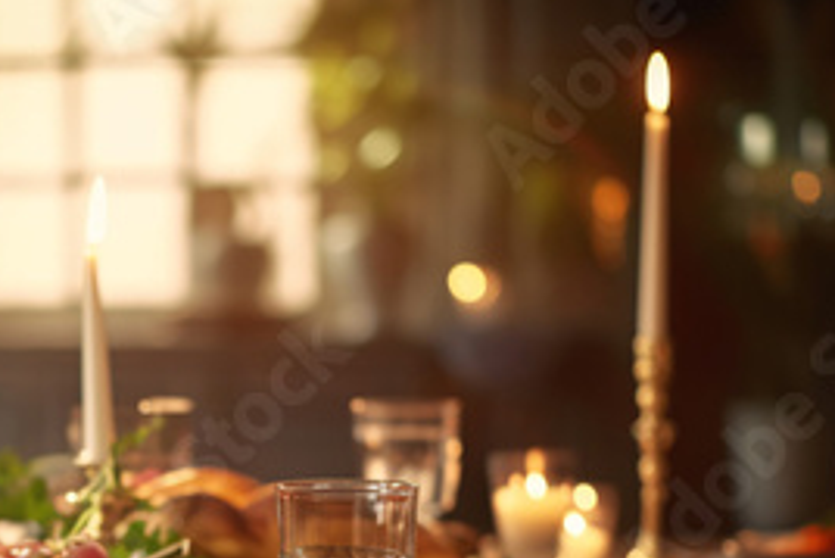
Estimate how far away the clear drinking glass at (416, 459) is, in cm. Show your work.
Edge pixels: (423, 399), (423, 520)
Physical size ≈ 15.1 cm
Apparent size = 520 - 399 = 121 px
Focal length ≈ 1860 px
Depth = focal length * physical size / apparent size = 1860 * 15.1 / 121 = 232.1 cm
